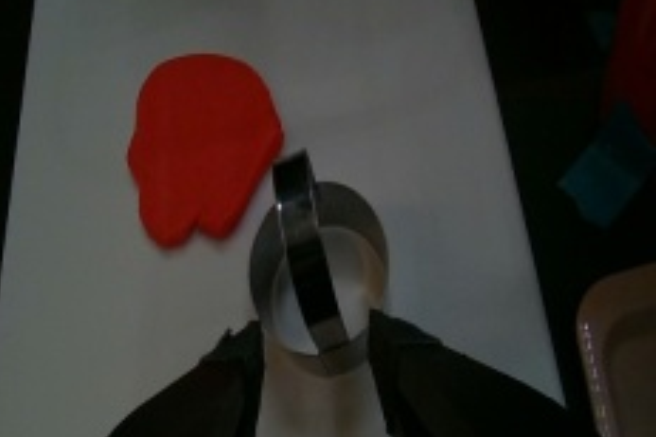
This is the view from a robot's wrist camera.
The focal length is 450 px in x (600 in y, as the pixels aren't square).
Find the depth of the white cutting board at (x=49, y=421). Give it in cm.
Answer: Around 21.9 cm.
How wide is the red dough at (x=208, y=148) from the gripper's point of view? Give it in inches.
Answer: Around 3.3 in across.
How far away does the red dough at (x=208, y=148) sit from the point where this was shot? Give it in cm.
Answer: It's 22.9 cm away.
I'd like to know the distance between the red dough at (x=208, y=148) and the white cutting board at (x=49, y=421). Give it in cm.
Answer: Estimated: 12.9 cm.
